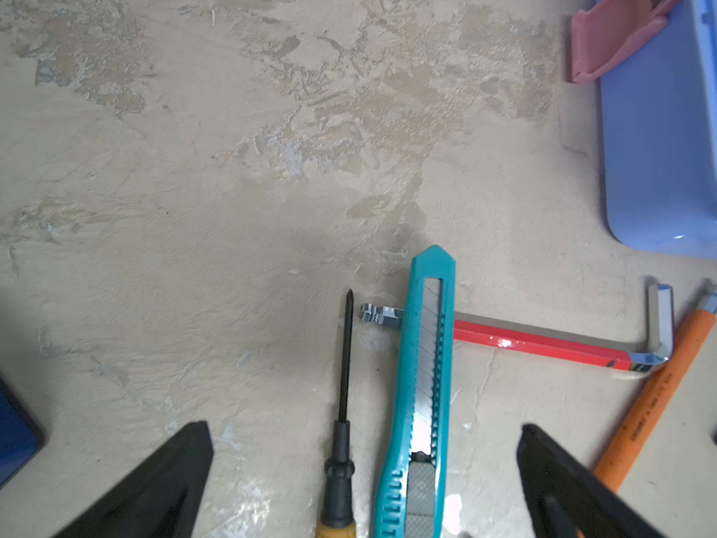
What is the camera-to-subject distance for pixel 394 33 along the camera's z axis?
0.221m

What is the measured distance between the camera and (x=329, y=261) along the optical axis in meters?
0.192

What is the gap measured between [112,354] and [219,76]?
6.78 inches

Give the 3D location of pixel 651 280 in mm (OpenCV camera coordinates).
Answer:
(184, 6, 199)

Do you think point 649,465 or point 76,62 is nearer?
point 649,465

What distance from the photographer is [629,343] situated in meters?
0.191

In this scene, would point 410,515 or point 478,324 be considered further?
point 478,324

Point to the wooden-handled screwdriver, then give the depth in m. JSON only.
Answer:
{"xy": [342, 380], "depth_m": 0.177}

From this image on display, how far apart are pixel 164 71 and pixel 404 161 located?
0.547 feet

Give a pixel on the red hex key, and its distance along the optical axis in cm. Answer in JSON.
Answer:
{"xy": [540, 340], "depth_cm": 18.0}

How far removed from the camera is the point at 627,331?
193mm

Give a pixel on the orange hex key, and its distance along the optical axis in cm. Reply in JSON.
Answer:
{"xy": [654, 395], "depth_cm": 17.8}

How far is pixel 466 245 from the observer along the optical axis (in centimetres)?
19.7

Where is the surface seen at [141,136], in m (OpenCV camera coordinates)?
(-0.136, -0.078, 0.200)

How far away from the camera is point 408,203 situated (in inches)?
7.88

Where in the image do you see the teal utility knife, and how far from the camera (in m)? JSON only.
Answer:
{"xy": [421, 405], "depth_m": 0.163}

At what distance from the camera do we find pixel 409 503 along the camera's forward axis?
0.156 meters

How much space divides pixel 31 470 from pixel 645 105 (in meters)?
0.374

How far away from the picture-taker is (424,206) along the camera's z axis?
0.657 feet

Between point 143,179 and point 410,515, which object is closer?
point 410,515

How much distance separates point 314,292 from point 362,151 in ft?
0.296
